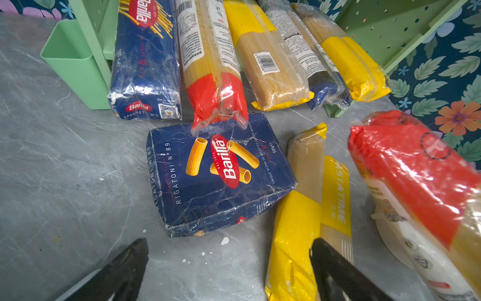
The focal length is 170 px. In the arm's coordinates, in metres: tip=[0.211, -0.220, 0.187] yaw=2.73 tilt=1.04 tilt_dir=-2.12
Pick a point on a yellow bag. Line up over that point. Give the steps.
Yellow bag: pixel (293, 234)
Spot straight below the gripper: (201, 259)
Error right in the image: about 0.125 m
Error up in the image: about 0.027 m
Image right, in the arm's axes = (cos(yaw), sin(yaw)) = (cos(2.73), sin(2.73)) = (-0.916, 0.400)
Image up, in the arm's axes = (-sin(yaw), cos(yaw)) = (-0.400, -0.916)
Move = error right * image right + error up * image up = 0.125 * (-0.916, 0.400) + 0.027 * (-0.400, -0.916) = (-0.125, 0.025) m
Target = tip + move = (0.211, -0.220) + (-0.125, 0.025) = (0.086, -0.195) m
Length of the move = sqrt((-0.125)^2 + 0.025^2) = 0.127 m
Lined up before the move (within 0.02 m)? 0.127 >= 0.02, so no
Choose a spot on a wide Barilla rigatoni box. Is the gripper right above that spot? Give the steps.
Wide Barilla rigatoni box: pixel (218, 172)
Spot straight below the gripper: (201, 259)
Error right in the image: about 0.010 m
Error up in the image: about 0.099 m
Image right, in the arm's axes = (cos(yaw), sin(yaw)) = (cos(2.73), sin(2.73)) = (-0.916, 0.400)
Image up, in the arm's axes = (-sin(yaw), cos(yaw)) = (-0.400, -0.916)
Move = error right * image right + error up * image up = 0.010 * (-0.916, 0.400) + 0.099 * (-0.400, -0.916) = (-0.049, -0.087) m
Target = tip + move = (0.211, -0.220) + (-0.049, -0.087) = (0.162, -0.307) m
Length of the move = sqrt((-0.049)^2 + (-0.087)^2) = 0.100 m
Lined up (within 0.02 m)? 0.100 >= 0.02, so no
